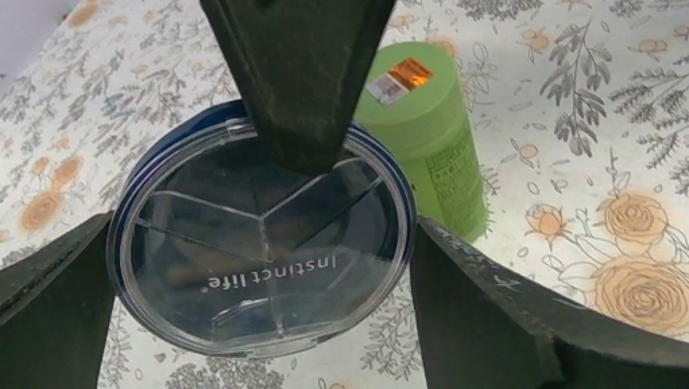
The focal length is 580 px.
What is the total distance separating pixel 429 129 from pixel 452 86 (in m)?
0.02

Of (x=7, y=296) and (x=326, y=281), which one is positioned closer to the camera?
(x=7, y=296)

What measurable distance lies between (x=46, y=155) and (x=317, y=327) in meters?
0.43

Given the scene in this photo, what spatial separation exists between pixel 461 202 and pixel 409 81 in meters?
0.07

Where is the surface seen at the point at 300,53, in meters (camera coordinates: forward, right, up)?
(0.108, -0.009, 0.027)

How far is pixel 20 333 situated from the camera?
8.4cm

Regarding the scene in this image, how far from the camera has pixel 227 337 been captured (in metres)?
0.15

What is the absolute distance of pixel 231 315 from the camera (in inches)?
5.62

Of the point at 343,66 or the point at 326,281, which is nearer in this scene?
the point at 343,66

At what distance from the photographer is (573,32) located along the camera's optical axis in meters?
0.38

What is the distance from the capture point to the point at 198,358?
12.70 inches

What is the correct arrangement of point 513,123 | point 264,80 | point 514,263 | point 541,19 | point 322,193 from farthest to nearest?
point 541,19 > point 513,123 > point 514,263 > point 322,193 > point 264,80

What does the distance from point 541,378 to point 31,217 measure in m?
0.46

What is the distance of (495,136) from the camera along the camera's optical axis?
0.35 metres

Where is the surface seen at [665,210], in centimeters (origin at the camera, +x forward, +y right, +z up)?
(29.8, 15.2, -0.7)

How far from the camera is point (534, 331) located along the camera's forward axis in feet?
0.27

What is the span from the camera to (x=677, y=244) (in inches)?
11.28

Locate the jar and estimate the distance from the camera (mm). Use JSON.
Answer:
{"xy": [260, 233], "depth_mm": 131}
